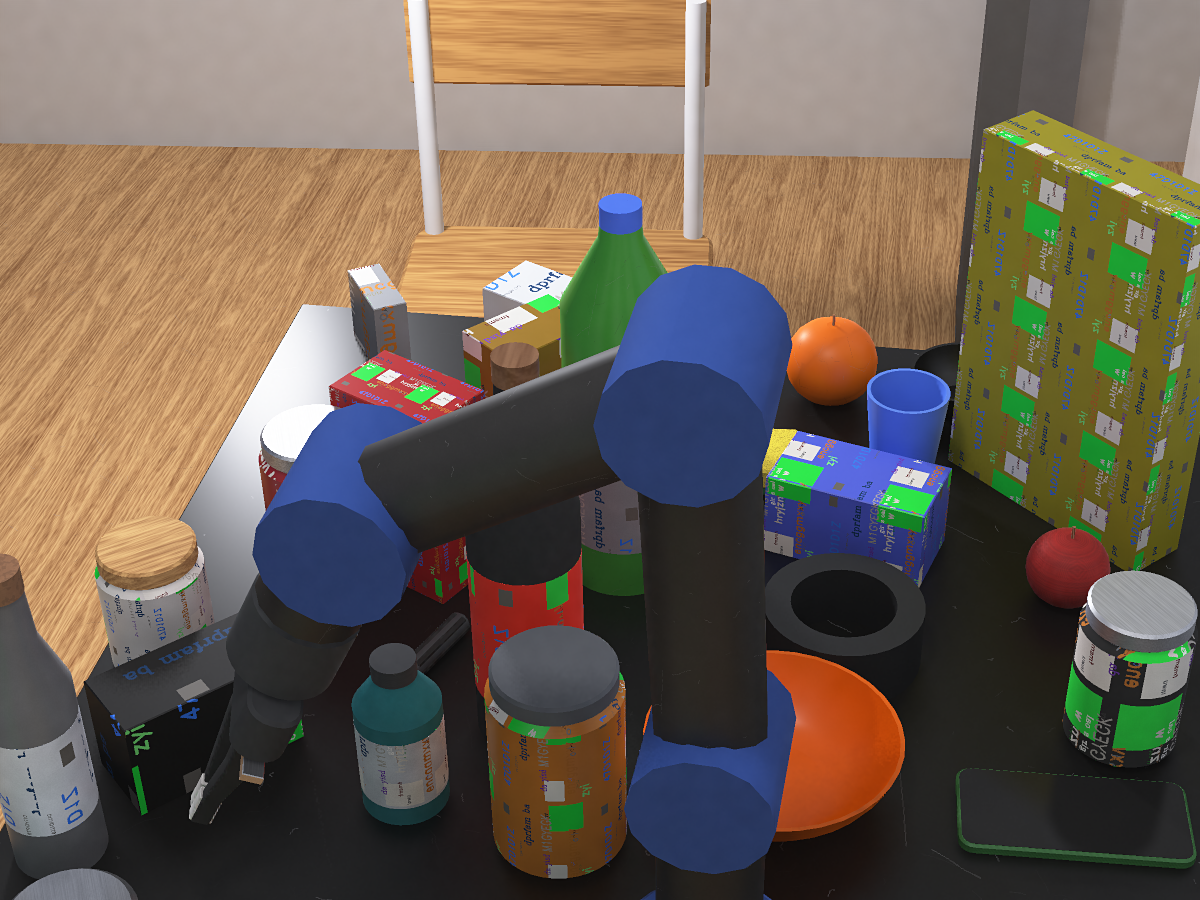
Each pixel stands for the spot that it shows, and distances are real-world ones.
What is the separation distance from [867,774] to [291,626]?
443 millimetres

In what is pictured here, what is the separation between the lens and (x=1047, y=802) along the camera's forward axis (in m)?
1.272

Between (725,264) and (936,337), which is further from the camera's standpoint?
(725,264)

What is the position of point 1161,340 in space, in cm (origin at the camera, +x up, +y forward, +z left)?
(7.8, 136.7, -39.7)

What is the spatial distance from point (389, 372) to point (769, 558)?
12.94 inches

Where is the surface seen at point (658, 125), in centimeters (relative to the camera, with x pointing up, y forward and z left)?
(67.7, 403.2, -12.2)

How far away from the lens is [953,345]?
5.555ft

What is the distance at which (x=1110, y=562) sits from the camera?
1492 millimetres

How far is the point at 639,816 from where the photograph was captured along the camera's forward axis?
3.399ft

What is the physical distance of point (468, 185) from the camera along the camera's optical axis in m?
3.962

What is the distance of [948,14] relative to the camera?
3851mm

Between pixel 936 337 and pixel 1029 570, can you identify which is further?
pixel 936 337

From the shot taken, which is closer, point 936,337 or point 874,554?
point 874,554

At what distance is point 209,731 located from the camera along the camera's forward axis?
1289 millimetres

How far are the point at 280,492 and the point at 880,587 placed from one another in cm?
55.9

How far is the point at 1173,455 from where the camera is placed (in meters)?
1.432

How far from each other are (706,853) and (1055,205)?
23.68 inches
